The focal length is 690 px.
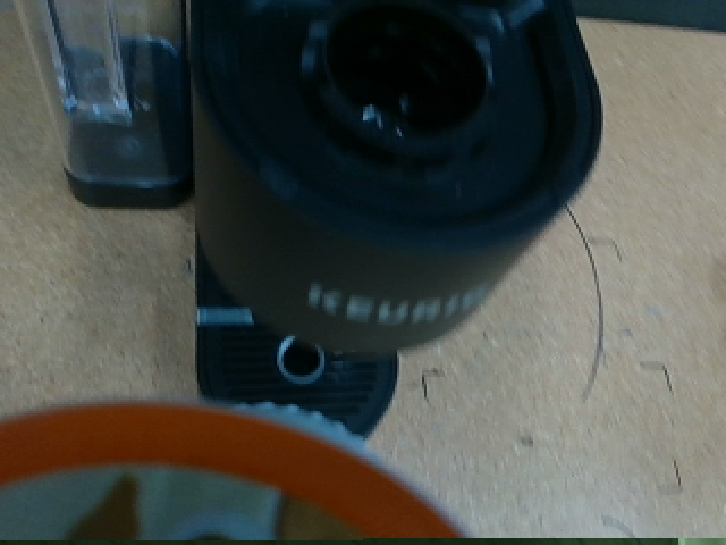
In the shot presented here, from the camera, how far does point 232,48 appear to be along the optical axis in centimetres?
19.1

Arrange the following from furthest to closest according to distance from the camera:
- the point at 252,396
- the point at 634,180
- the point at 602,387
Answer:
1. the point at 634,180
2. the point at 602,387
3. the point at 252,396

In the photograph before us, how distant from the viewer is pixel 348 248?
178 mm

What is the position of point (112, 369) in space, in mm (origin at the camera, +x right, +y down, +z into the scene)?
(-154, 57, 411)

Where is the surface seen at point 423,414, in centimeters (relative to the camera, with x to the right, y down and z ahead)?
(3.1, 9.0, 44.0)

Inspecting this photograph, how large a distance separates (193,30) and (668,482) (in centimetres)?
41.2

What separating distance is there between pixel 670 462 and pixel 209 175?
1.279 ft

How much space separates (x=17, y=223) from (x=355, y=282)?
0.329 meters

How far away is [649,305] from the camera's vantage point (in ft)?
1.688

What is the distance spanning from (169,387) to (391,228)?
0.280m

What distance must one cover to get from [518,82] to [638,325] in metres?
0.337

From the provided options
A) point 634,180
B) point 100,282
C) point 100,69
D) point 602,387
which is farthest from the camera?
point 634,180

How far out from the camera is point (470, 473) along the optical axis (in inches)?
16.92

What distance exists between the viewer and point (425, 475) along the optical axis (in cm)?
42.3

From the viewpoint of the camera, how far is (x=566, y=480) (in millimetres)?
441

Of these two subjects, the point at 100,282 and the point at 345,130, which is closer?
the point at 345,130

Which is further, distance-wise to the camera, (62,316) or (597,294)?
(597,294)

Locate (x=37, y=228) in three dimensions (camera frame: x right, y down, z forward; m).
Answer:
(-0.211, -0.027, 0.438)

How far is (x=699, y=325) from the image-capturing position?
0.516 m

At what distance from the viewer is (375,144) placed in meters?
0.187

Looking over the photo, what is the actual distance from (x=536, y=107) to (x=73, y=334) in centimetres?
31.6

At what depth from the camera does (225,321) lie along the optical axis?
0.408 meters
